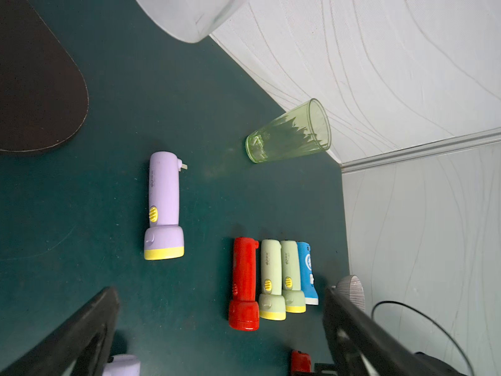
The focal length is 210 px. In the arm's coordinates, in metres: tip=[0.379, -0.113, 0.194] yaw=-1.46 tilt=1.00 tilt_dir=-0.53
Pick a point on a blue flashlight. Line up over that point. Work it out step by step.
Blue flashlight: at (307, 274)
Spot straight below the gripper: (104, 269)
Error right in the picture ≈ 0.379 m
Error up in the picture ≈ -0.032 m
Picture right, in the arm's axes = (cos(yaw), sin(yaw)) = (cos(-1.46), sin(-1.46)) = (0.111, -0.994)
Picture up, in the arm's axes = (-sin(yaw), cos(yaw)) = (0.994, 0.111)
Move = error right × picture right + error up × picture up = 0.379 × (0.111, -0.994) + (-0.032) × (0.994, 0.111) = (0.010, -0.380) m
New position = tip + move = (0.379, -0.113) + (0.010, -0.380) = (0.389, -0.493) m
Length of the move = √(0.010² + (-0.380)²) = 0.380 m
Lined up already (within 0.02 m)? 0.380 ≥ 0.02, so no
